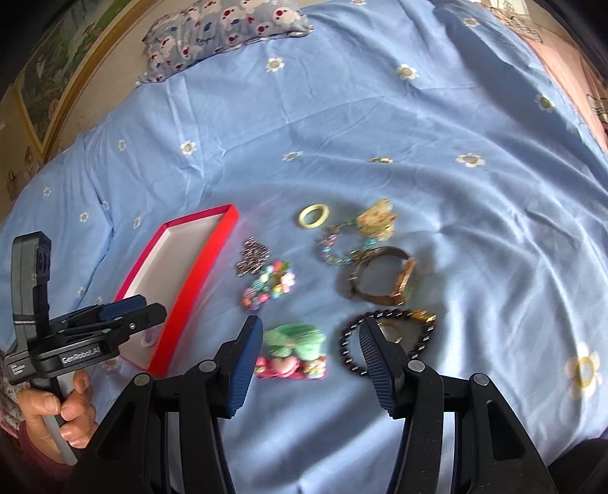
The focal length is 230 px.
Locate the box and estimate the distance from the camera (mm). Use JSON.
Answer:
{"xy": [189, 281], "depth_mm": 268}

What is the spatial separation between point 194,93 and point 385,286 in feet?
2.260

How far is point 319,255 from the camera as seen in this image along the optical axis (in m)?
0.249

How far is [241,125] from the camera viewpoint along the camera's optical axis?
0.509 metres

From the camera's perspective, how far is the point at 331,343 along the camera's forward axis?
0.569 ft

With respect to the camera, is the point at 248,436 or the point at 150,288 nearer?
the point at 248,436

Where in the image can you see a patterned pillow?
[224, 34]

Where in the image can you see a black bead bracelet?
(345, 343)

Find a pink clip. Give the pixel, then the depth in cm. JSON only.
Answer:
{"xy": [290, 366], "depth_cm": 16.0}

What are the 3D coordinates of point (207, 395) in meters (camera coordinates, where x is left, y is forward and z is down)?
(0.033, 0.062, 0.044)

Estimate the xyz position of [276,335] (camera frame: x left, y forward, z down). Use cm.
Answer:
(2.3, 16.1, 5.4)

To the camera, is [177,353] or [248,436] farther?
[177,353]

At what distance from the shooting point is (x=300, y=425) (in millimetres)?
132

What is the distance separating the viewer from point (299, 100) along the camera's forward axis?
0.457 metres

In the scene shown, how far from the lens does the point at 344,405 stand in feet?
0.441

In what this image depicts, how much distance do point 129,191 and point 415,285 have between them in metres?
0.901

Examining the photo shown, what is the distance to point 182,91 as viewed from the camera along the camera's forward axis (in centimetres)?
46.8

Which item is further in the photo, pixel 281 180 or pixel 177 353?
pixel 281 180

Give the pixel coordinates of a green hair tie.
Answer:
[296, 340]

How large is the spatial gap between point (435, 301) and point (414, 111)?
1.348ft

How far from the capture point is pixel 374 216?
219 millimetres

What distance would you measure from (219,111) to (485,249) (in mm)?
650
